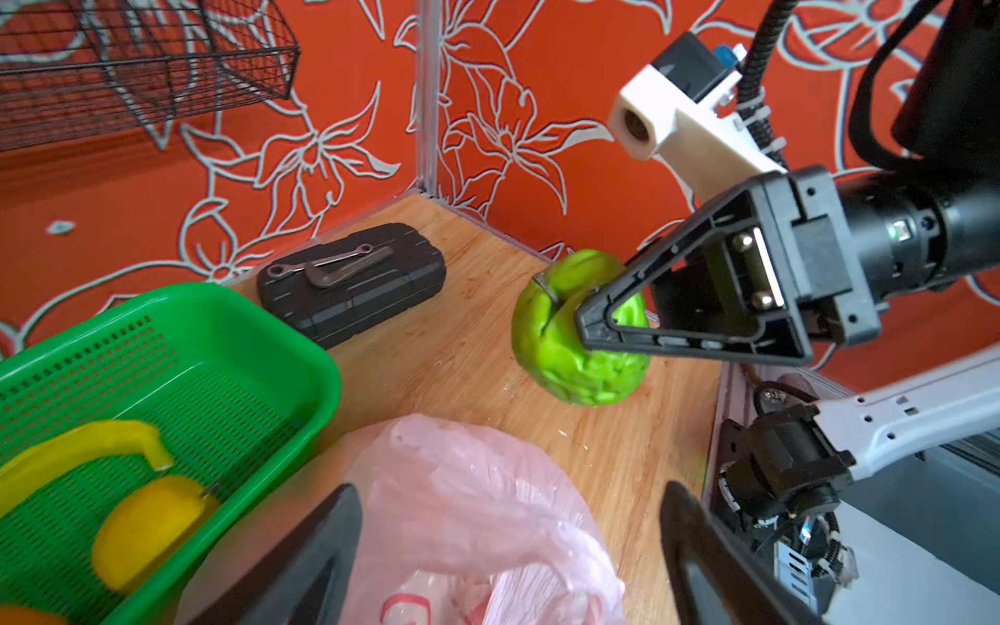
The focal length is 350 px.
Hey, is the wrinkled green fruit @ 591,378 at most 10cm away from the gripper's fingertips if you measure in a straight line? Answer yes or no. yes
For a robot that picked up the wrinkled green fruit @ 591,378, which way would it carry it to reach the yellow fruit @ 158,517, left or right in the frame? left
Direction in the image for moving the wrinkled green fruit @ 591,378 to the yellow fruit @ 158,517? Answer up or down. down
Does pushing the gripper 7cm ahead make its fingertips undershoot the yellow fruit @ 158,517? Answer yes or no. yes
